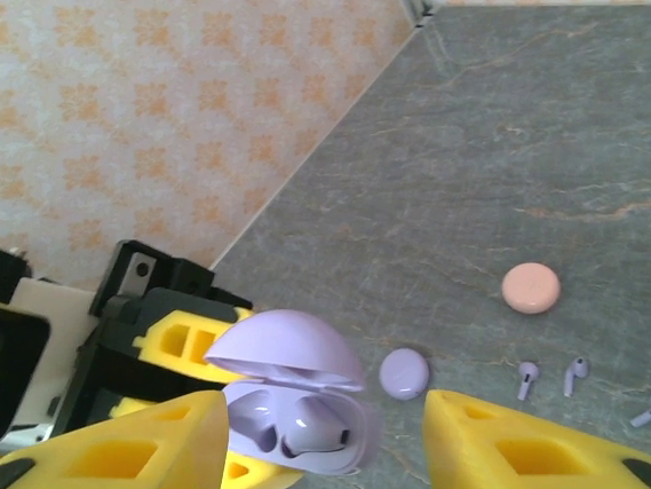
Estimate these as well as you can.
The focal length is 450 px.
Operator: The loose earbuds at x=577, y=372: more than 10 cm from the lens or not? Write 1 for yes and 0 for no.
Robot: 1
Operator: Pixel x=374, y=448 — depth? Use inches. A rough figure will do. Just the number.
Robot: 5
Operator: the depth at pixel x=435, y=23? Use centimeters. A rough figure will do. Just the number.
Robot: 76
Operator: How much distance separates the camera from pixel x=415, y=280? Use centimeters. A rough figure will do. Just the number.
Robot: 50
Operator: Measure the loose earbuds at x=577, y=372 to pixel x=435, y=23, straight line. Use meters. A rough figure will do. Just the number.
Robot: 0.62
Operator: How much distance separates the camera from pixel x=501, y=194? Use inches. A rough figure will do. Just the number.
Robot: 20
